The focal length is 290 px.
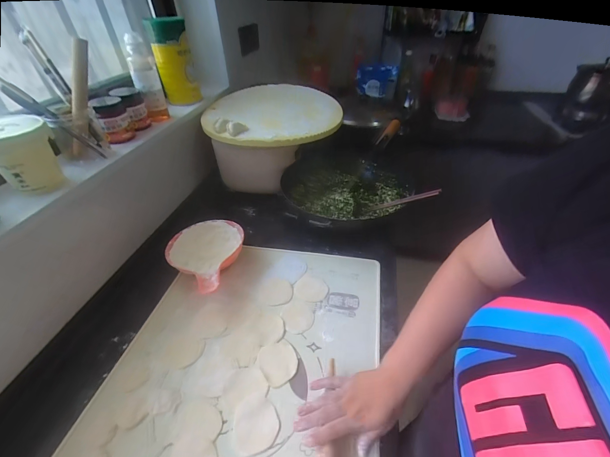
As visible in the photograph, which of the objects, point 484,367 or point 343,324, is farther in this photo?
point 343,324

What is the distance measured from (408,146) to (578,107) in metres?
0.791

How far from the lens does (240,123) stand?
2.474ft

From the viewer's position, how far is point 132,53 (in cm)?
67.2

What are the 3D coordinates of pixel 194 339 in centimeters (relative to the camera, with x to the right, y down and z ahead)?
(-20.1, 20.2, 53.3)

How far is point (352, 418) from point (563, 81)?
5.871 ft

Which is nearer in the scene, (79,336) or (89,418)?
(89,418)

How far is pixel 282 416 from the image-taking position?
17.03 inches

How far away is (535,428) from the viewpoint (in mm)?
164

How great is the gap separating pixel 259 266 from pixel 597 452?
57.7 centimetres

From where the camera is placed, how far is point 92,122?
60.6 cm

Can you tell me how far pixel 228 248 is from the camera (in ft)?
2.178

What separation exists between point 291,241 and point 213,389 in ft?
1.150

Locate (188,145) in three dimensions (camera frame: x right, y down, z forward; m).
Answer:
(-0.327, -0.234, 0.820)

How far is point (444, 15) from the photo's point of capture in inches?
48.69

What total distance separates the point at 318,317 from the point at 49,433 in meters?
0.459

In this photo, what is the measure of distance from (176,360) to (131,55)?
2.215 feet

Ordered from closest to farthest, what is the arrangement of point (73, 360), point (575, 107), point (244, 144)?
point (73, 360), point (244, 144), point (575, 107)

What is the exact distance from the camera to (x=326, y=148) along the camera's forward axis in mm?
783

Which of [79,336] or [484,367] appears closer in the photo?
[484,367]

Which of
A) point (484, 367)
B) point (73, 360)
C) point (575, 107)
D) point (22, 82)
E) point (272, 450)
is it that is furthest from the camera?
point (575, 107)

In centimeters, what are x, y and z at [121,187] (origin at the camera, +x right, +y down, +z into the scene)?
(-51.3, -11.3, 81.5)

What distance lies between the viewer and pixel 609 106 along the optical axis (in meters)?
1.218
